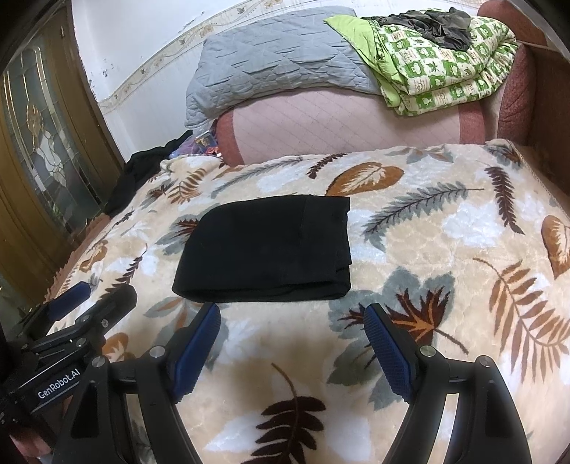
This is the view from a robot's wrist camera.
<question>From the camera's point of view, how much farther is the spot at pixel (124, 250) than the spot at pixel (259, 241)?</question>
<answer>5.3 inches</answer>
<question>is the spot at pixel (331, 221) nearer to camera compared to the spot at pixel (238, 418)
Answer yes or no.</question>
<answer>No</answer>
<question>Which one's nearer, the spot at pixel (262, 180) or the spot at pixel (328, 380)?</question>
<answer>The spot at pixel (328, 380)</answer>
<question>How far does the camera sit from the spot at pixel (363, 276)?</question>
<answer>9.3 inches</answer>
<question>Based on this photo, what's the distance between the spot at pixel (262, 180) and the spot at pixel (259, 241)?</question>
<answer>10.4 inches</answer>
